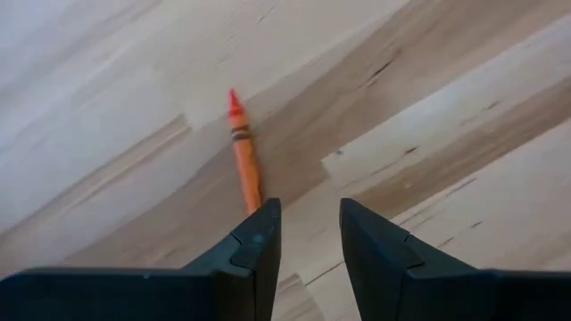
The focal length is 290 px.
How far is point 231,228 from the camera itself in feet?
0.487

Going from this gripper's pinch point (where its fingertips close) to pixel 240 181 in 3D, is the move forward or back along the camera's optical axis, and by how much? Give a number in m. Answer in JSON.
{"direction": "forward", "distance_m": 0.037}

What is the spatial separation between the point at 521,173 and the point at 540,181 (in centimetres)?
1.0

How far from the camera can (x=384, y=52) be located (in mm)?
139

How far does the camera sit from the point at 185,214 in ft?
0.488

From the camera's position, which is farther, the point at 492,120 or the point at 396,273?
the point at 492,120

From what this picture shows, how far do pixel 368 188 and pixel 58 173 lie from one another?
0.161 m

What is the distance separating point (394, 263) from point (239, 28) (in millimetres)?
126

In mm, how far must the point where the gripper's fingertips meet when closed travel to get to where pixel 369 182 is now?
47

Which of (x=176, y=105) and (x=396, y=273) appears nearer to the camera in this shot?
(x=396, y=273)

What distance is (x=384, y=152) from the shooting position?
142mm

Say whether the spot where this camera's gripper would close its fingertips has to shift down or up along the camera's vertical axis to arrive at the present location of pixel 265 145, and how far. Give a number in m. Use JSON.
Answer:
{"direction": "up", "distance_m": 0.028}

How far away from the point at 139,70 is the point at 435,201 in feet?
0.531

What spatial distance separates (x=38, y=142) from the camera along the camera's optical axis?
0.149 metres

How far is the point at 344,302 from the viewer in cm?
14.9

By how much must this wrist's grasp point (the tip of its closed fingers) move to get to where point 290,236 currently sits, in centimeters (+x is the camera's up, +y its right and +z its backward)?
(-1.9, -0.9, -3.8)

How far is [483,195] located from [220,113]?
137 mm

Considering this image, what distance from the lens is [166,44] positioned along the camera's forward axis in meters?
0.142

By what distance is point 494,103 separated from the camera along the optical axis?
13.9 centimetres

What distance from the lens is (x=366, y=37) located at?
0.455ft

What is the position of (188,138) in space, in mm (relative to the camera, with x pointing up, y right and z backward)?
(12, -50, -146)

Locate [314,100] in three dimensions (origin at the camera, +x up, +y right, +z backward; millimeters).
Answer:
(31, 13, -142)

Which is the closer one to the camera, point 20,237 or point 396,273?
point 396,273

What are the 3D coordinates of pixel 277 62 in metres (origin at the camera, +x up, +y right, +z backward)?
(0.049, -0.005, -0.141)

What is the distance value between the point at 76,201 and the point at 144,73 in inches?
3.01
